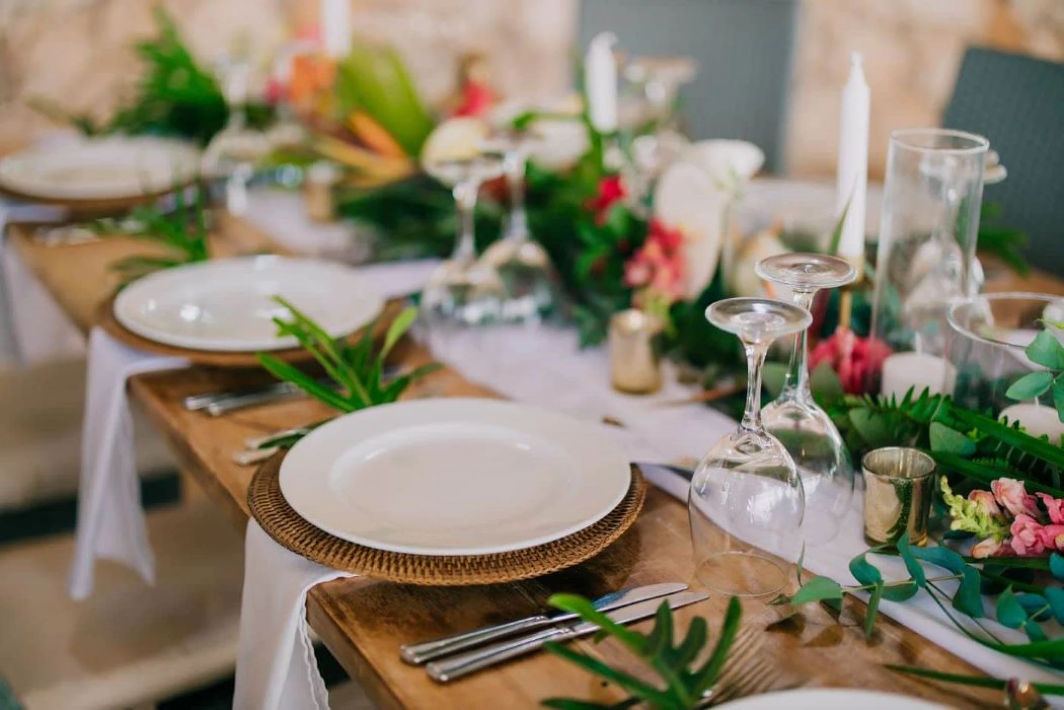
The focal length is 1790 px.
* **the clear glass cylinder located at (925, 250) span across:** 0.08 meters
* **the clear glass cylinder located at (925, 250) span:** 0.23 meters
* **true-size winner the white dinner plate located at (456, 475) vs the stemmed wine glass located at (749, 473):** the white dinner plate
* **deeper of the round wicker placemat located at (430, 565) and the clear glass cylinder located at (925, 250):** the clear glass cylinder
